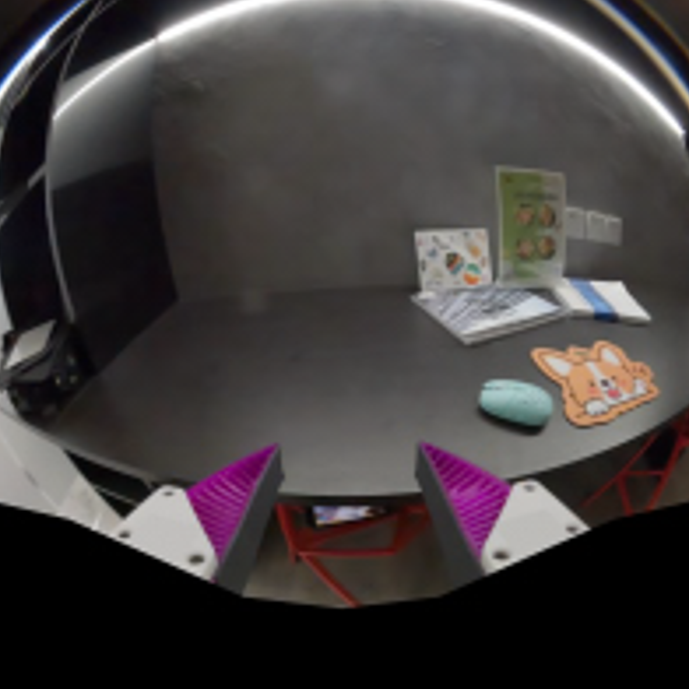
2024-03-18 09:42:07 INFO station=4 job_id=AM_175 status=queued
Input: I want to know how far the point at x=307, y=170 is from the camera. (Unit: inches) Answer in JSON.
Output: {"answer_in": 26.5}
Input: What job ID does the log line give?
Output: AM_175
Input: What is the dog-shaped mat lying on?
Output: The dog-shaped mat is lying on the dark table.
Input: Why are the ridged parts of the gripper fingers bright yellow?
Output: They're purple, not yellow.
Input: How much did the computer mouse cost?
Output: I can't tell the mouse's price from a photo.
